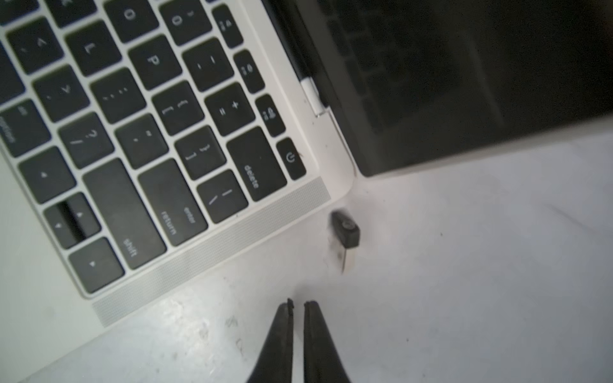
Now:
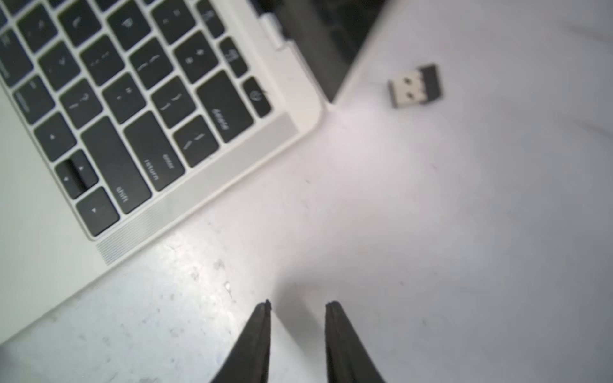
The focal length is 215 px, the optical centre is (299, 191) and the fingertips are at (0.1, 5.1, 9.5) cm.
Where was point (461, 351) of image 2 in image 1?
out of view
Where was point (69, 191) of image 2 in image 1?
[61, 240]
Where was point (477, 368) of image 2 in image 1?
out of view
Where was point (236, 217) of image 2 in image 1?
[257, 275]
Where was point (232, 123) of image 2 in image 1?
[263, 182]
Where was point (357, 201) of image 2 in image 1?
[375, 265]
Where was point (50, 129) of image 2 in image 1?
[42, 166]
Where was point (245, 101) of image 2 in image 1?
[279, 161]
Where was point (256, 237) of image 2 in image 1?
[274, 295]
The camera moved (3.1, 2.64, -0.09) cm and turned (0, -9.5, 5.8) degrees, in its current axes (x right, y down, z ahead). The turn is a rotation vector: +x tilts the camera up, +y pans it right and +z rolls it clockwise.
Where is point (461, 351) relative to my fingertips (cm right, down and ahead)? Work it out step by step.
Match in image 1: out of view, so can't triangulate
Depth by eye ≈ 10.1 cm
Right of the camera ≈ 7.7 cm
Down from the camera ≈ 7.0 cm
From the fingertips = (right, down, depth) - fingertips = (7.7, 7.0, 10.1) - (0.1, 5.1, 9.5) = (7.6, 1.9, 0.6) cm
Between the fingers? no
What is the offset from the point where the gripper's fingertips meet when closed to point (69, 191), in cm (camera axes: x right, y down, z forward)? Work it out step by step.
Match in image 1: (61, 240)
Lens distortion: small
Without the rotation = (61, 240) rotated by (0, 9.5, -5.8) degrees = (133, 252)
Disparity in x = 133 - 69 = 64 px
Pixels from centre = 133 - 299 = -166 px
Depth = (focal length * move right - pixels from centre * move ahead) / disparity = (215 * 3.1 - (-166) * (-0.09)) / 64 = (666.5 - 14.94) / 64 = 651.56 / 64 = 10.2 cm
Right of the camera = (x - centre x) * depth / focal length = (69 - 299) * 10.2 / 215 = -10.9 cm
Down from the camera = (y - centre y) * depth / focal length = (191 - 191) * 10.2 / 215 = 0.0 cm
From the fingertips = (right, down, depth) - fingertips = (-10.9, 0.0, 10.2) - (0.1, 5.1, 9.5) = (-11.0, -5.1, 0.7) cm
Between the fingers? no
